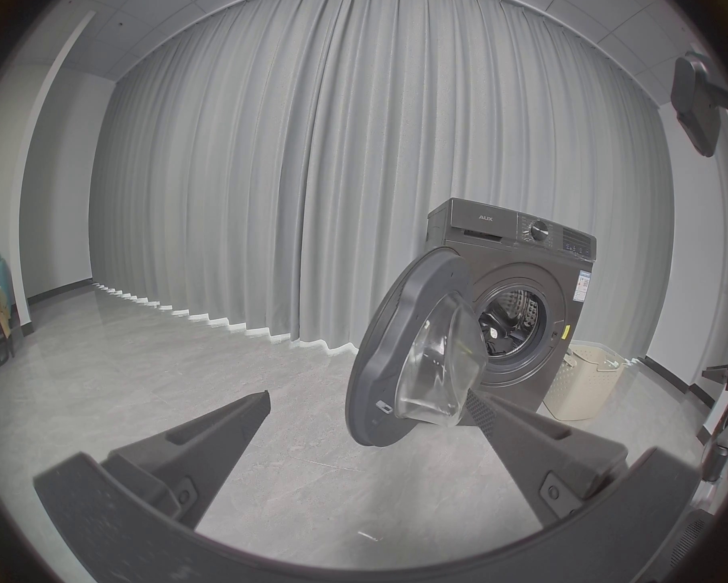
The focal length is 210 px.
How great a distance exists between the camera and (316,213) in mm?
1072

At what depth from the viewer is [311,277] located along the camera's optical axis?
3.816 feet

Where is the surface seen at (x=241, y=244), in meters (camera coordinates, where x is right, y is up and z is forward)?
(-0.764, 0.292, 1.167)

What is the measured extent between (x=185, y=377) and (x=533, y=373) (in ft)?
5.00

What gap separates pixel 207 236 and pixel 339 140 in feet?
3.38

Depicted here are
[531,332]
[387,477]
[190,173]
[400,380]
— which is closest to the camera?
[400,380]

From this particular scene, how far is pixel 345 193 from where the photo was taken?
1022mm

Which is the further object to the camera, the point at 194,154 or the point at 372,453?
the point at 194,154

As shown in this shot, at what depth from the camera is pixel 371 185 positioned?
3.299ft

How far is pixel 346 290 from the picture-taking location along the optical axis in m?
1.20

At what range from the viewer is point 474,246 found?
554 mm

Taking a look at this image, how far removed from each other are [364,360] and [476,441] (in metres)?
0.77

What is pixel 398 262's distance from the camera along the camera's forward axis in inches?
43.38

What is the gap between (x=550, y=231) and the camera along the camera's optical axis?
503mm

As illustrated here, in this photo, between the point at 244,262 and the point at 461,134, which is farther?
the point at 244,262

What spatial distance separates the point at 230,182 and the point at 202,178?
0.27 m

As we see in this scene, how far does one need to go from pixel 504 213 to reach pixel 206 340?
162.5 centimetres

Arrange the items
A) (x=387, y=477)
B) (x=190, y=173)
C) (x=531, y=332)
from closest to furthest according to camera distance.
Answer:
(x=387, y=477)
(x=531, y=332)
(x=190, y=173)

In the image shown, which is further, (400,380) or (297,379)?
(297,379)

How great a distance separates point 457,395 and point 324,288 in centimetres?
98.6

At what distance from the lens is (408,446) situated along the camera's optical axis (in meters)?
0.65

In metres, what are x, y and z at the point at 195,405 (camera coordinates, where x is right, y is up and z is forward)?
(-0.700, -0.476, 0.651)

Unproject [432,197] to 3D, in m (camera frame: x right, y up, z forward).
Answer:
(0.350, 0.483, 0.987)
